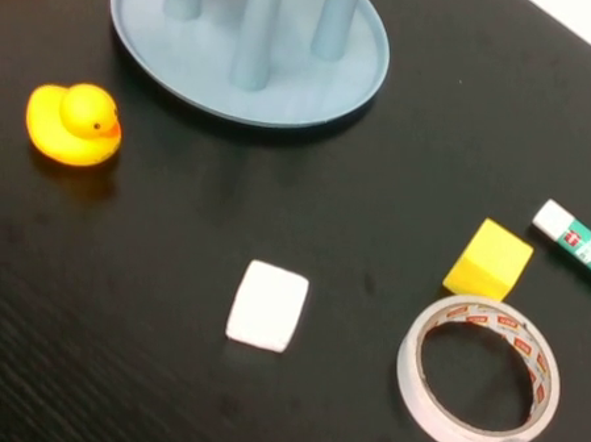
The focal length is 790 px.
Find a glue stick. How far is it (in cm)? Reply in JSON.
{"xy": [590, 249], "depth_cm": 53.7}
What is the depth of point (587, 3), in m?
0.703
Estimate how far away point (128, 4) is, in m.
0.537
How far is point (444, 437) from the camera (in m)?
0.430
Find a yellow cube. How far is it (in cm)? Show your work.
Position in the image: (487, 262)
Edge pixels: (471, 294), (512, 233)
Size in the image = sqrt((512 - 471)**2 + (294 - 233)**2) = 73 px
True size ~ 4.6 cm
Depth = focal length * true size / size in the image = 790 * 4.6 / 73 = 49.8 cm
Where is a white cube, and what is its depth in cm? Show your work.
Position in the image: (267, 307)
Edge pixels: (254, 346), (279, 269)
Size in the image = sqrt((279 - 254)**2 + (346 - 269)**2) = 81 px
True size ~ 4.4 cm
Depth = focal length * true size / size in the image = 790 * 4.4 / 81 = 42.9 cm
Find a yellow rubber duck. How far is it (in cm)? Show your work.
Position in the image: (74, 124)
Edge pixels: (26, 125), (119, 125)
Size in the image = 119 - 26 = 93 px
True size ~ 5.0 cm
Depth = focal length * true size / size in the image = 790 * 5.0 / 93 = 42.5 cm
